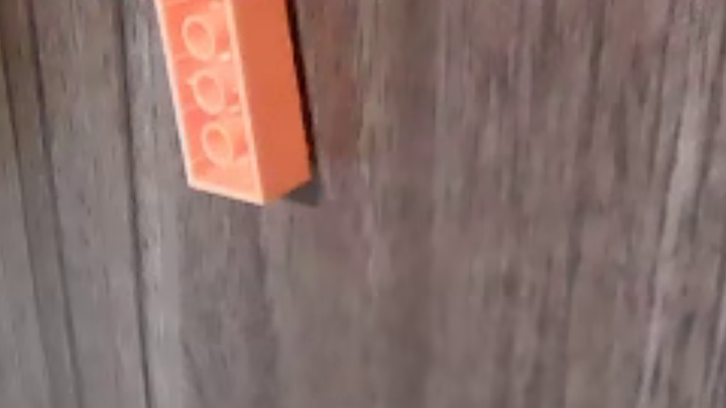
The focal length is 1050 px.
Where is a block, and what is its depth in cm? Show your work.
Location: (228, 83)
Edges: (175, 93), (301, 76)
Span in pixels = sqrt((301 - 175)**2 + (93 - 76)**2) = 127 px
Actual span ~ 2.1 cm
Depth = focal length * actual span / span in pixels = 1050 * 2.1 / 127 = 17.4 cm
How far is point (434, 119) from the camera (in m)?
0.154
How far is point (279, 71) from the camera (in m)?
0.163
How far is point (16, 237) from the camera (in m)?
0.244
